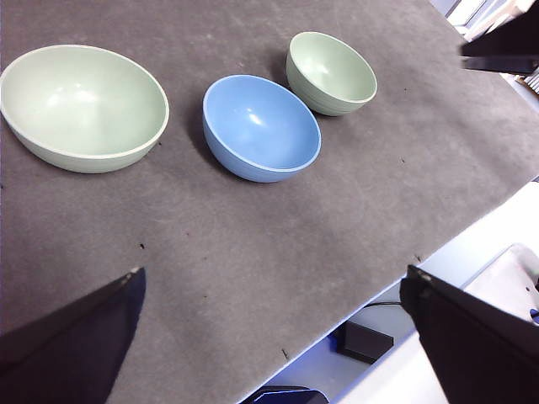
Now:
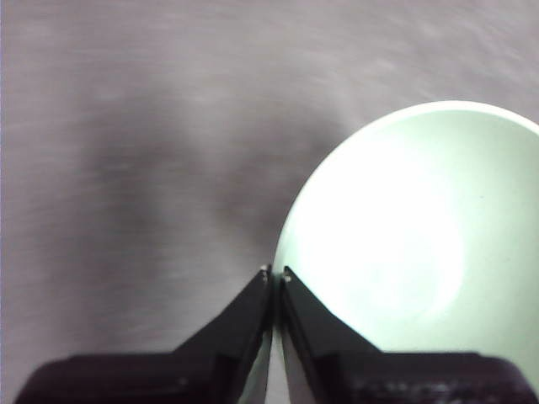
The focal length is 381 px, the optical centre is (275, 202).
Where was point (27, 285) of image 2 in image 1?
out of view
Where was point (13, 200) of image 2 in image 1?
out of view
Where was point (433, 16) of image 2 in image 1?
[249, 19]
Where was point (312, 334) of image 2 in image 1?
on the gripper
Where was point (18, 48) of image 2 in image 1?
out of view
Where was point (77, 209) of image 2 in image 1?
out of view
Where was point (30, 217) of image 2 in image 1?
out of view
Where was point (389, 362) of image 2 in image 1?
on the gripper
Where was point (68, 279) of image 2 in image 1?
out of view
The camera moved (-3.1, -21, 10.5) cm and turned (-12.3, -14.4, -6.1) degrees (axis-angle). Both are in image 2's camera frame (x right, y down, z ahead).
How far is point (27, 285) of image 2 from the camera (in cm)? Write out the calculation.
Same point in image 1: out of view, so can't triangulate
Depth by eye ≈ 25.7 cm
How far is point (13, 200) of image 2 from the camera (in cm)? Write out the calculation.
Same point in image 1: out of view, so can't triangulate
Depth by eye ≈ 27.1 cm
